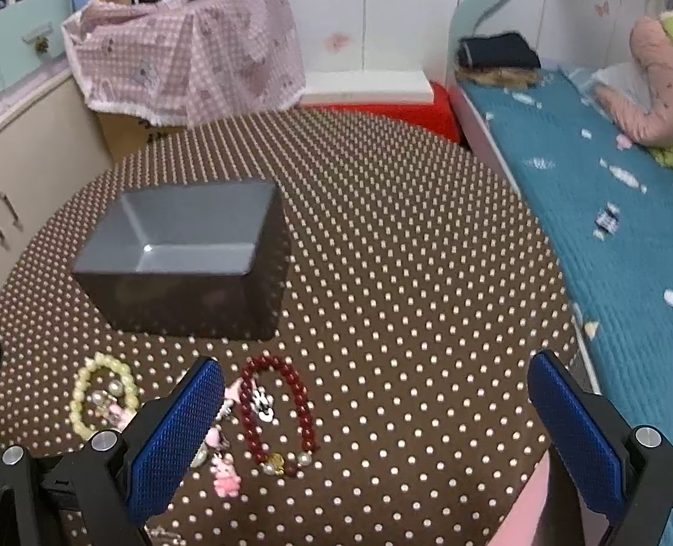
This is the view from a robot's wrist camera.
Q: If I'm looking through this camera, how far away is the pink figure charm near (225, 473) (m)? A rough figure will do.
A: 0.19 m
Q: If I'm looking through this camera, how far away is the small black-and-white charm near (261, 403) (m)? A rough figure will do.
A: 0.23 m
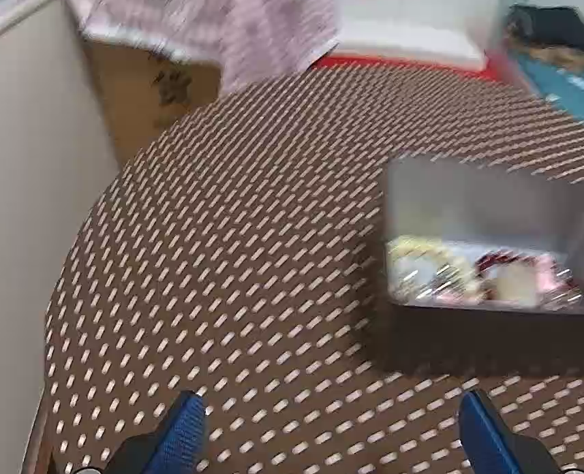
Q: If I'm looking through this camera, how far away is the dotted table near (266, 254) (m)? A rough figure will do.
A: 0.27 m
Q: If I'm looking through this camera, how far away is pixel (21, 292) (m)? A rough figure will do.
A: 0.78 m
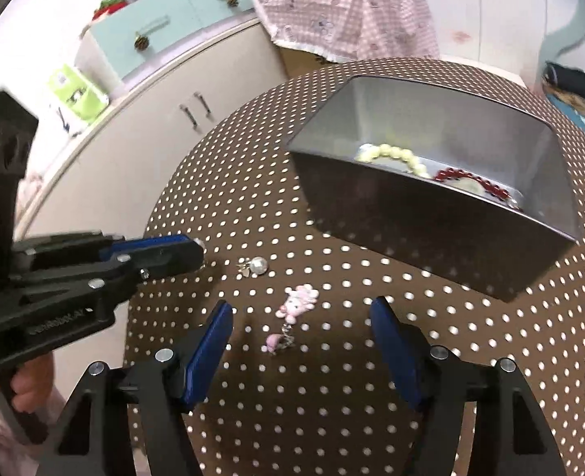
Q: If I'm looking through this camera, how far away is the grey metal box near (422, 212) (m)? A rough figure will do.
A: 0.10 m
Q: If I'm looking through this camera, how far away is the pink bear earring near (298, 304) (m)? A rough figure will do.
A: 0.14 m
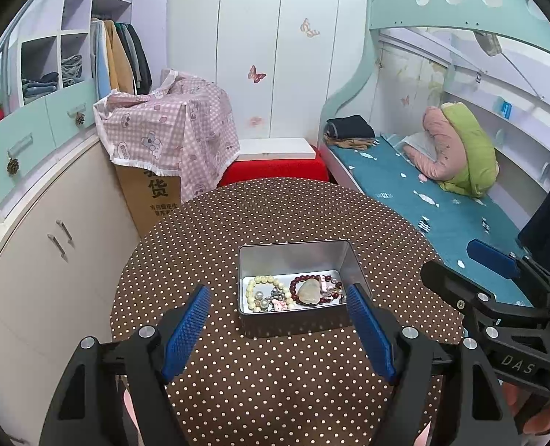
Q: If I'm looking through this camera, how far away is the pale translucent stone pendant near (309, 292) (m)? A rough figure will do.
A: 0.29 m
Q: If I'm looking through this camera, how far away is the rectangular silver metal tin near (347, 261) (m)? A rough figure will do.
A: 0.29 m
